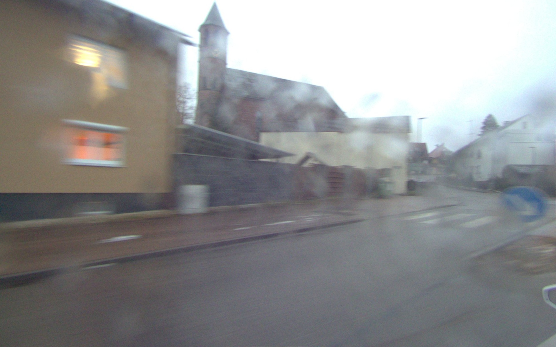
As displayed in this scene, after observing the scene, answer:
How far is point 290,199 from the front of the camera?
46.0 ft

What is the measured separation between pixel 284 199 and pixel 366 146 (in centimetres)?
1464

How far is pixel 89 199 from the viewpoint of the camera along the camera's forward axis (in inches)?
353

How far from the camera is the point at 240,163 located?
11.8 metres

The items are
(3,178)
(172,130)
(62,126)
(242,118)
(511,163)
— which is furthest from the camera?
(242,118)

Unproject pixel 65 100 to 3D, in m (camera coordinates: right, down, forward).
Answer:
(-6.29, -2.11, 8.33)

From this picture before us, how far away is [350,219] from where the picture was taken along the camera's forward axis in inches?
371

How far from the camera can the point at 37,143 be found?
26.1ft

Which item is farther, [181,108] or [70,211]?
[181,108]

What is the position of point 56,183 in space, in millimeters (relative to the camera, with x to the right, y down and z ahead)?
(-6471, 210, 8261)

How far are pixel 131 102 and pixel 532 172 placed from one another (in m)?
38.9

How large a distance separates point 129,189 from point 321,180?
9.50 meters

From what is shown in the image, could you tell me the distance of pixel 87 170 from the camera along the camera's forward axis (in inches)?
346

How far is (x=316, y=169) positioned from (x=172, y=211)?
7.95 metres

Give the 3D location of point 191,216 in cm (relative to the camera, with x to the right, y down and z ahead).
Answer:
(-284, 126, 912)

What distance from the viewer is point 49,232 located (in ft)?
26.6

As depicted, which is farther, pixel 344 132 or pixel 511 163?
pixel 511 163

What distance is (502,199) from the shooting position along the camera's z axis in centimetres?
492

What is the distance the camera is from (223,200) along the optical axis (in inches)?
448

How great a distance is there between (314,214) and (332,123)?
64.1 ft

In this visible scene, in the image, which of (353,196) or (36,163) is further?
(353,196)

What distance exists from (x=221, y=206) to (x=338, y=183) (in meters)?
8.04

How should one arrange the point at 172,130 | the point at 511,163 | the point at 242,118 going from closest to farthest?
the point at 172,130 < the point at 511,163 < the point at 242,118
